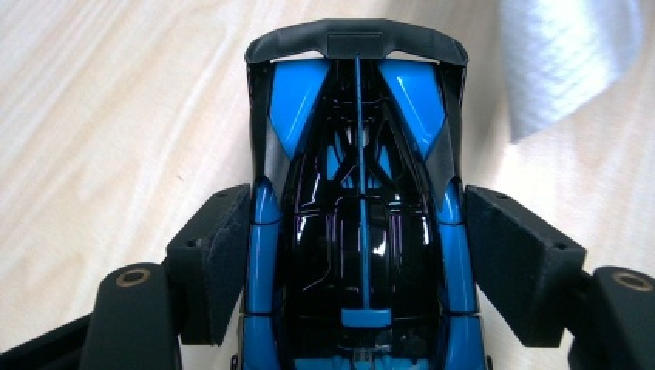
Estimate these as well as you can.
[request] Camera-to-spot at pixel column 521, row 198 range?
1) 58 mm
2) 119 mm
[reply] 2
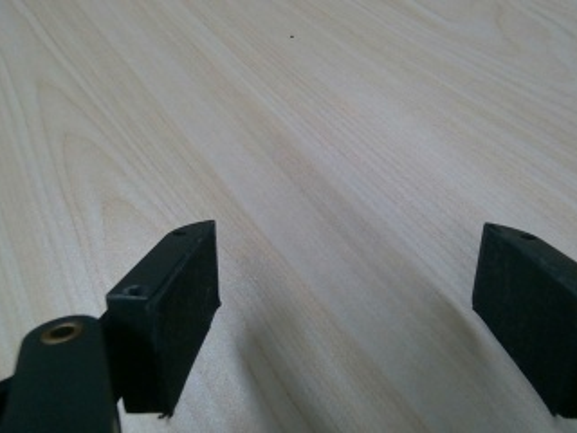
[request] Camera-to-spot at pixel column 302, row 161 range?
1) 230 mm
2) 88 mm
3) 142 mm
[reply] 3
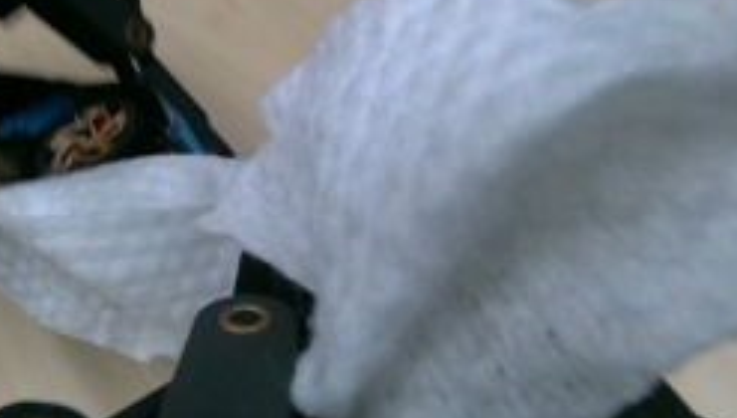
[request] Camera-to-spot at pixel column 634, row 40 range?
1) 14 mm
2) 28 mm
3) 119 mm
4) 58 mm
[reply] 4
